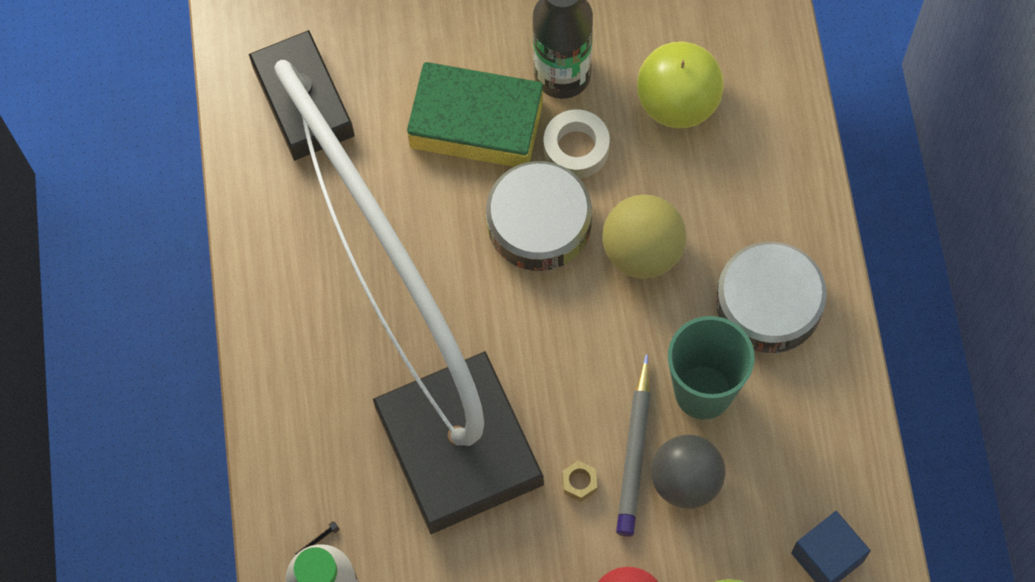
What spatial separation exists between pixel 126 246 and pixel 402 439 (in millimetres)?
869

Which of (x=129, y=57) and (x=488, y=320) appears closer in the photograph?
(x=488, y=320)

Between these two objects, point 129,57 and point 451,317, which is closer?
point 451,317

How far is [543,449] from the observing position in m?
1.613

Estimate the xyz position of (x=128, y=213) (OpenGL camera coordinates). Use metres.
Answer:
(-0.448, 0.090, -2.374)

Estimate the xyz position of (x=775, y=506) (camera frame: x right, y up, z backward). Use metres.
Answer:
(0.199, -0.167, -1.594)

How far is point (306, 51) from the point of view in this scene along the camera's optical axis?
170.5 centimetres

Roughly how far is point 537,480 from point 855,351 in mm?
278

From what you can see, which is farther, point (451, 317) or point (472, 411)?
point (451, 317)

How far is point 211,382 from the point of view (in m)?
2.300

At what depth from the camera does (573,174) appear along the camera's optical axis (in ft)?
5.441

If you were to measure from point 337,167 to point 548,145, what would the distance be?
0.684ft

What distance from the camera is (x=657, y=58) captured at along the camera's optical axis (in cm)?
166.4

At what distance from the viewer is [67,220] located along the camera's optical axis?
237.2 cm

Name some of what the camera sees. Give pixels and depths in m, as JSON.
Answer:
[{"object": "nut", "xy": [585, 470], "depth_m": 1.595}, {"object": "can", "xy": [772, 295], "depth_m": 1.617}]

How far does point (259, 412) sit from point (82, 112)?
90.2 cm

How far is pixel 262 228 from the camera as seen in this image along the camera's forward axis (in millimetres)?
1683

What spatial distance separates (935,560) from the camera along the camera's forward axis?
87.19 inches
